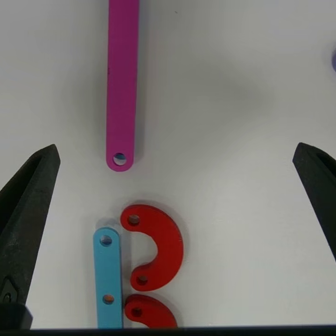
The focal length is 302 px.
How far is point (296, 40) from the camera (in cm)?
20.5
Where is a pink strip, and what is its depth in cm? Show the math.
Location: (122, 84)
Edge pixels: (107, 85), (137, 86)
Size in pixels = √((137 − 107)² + (86 − 85)²) = 30 px
Actual size ≈ 2.0 cm
Distance = focal length × actual size / size in pixels = 302 × 2.0 / 30 = 20.1 cm
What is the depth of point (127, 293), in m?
0.249
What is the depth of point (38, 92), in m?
0.224
